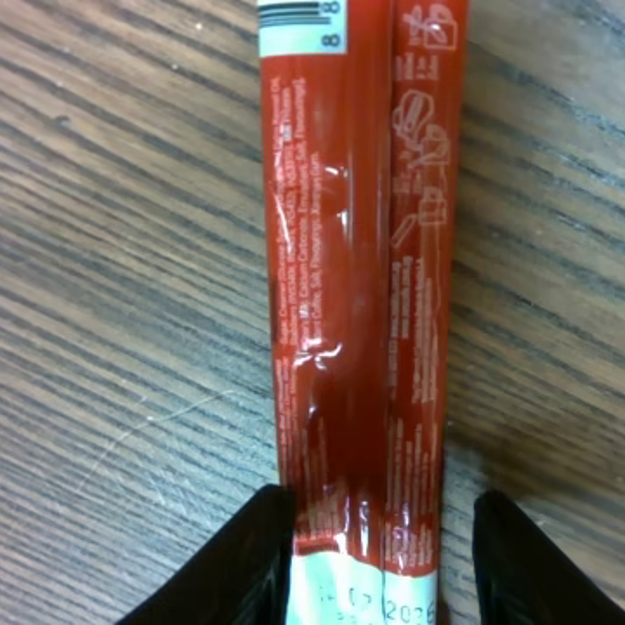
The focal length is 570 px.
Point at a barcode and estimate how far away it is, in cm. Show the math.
Position in the image: (301, 26)
Opposite edges: (259, 28), (346, 28)
Size in pixels = 346 - 259 = 87 px
Actual size ~ 1.2 cm
Distance from the camera = focal length * actual size / size in pixels = 570 * 1.2 / 87 = 7.9 cm
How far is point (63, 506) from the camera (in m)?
0.116
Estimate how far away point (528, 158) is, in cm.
8.7
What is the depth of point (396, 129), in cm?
7.9
